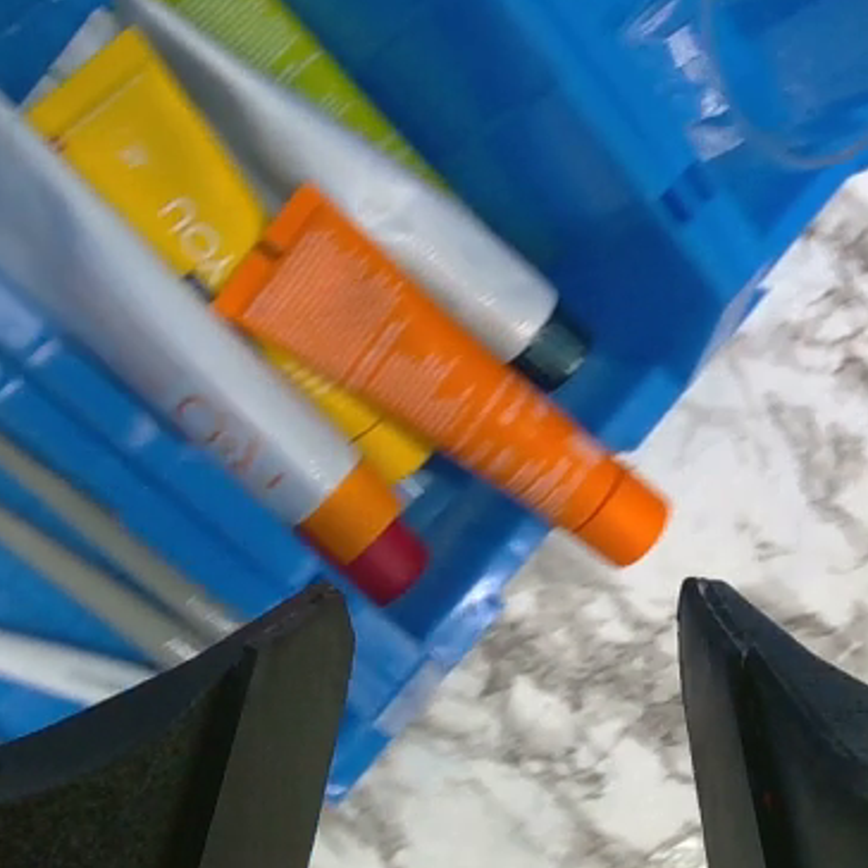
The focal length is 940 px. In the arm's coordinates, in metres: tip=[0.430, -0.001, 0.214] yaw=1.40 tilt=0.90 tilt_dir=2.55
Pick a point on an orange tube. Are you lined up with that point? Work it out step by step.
Orange tube: pixel (318, 292)
Spot straight below the gripper: (311, 513)
Error right in the image ≈ 0.004 m
Error up in the image ≈ 0.065 m
Image right, in the arm's axes = (cos(yaw), sin(yaw)) = (cos(1.40), sin(1.40)) = (0.170, 0.985)
Image up, in the arm's axes = (-sin(yaw), cos(yaw)) = (-0.985, 0.170)
Move = error right · image right + error up · image up = 0.004 · (0.170, 0.985) + 0.065 · (-0.985, 0.170) = (-0.063, 0.015) m
New position = tip + move = (0.430, -0.001) + (-0.063, 0.015) = (0.367, 0.014) m
Distance to move = √((-0.063)² + 0.015²) = 0.065 m
Lined up (within 0.02 m)? 0.065 ≥ 0.02, so no
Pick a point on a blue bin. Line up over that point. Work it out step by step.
Blue bin: pixel (525, 39)
Spot straight below the gripper: (311, 513)
Error right in the image ≈ 0.045 m
Error up in the image ≈ 0.125 m
Image right, in the arm's axes = (cos(yaw), sin(yaw)) = (cos(1.40), sin(1.40)) = (0.170, 0.985)
Image up, in the arm's axes = (-sin(yaw), cos(yaw)) = (-0.985, 0.170)
Move = error right · image right + error up · image up = 0.045 · (0.170, 0.985) + 0.125 · (-0.985, 0.170) = (-0.115, 0.066) m
New position = tip + move = (0.430, -0.001) + (-0.115, 0.066) = (0.315, 0.065) m
Distance to move = √((-0.115)² + 0.066²) = 0.133 m
Lined up to begin with (within 0.02 m)? 0.133 ≥ 0.02, so no
